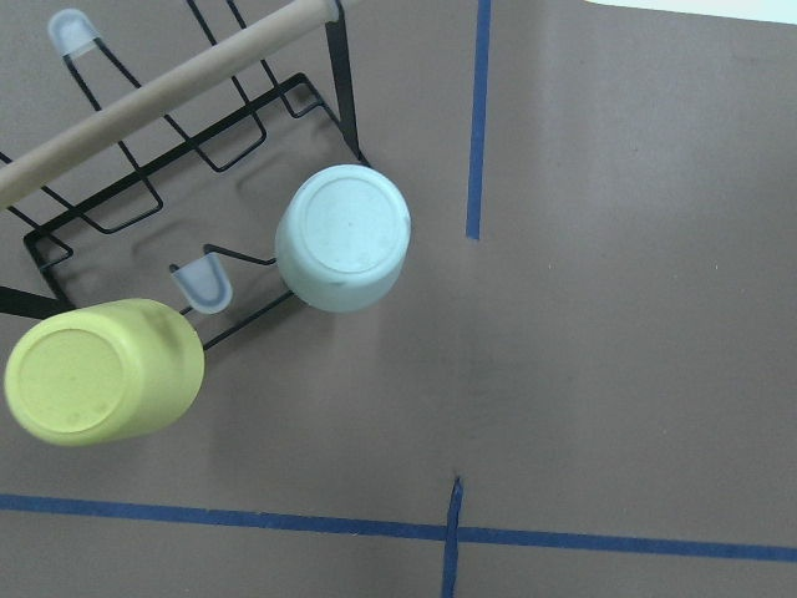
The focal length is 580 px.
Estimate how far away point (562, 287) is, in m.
0.42
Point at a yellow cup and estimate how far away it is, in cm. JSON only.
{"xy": [102, 370], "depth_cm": 24.7}
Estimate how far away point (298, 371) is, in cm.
40.7
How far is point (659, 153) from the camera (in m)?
0.44
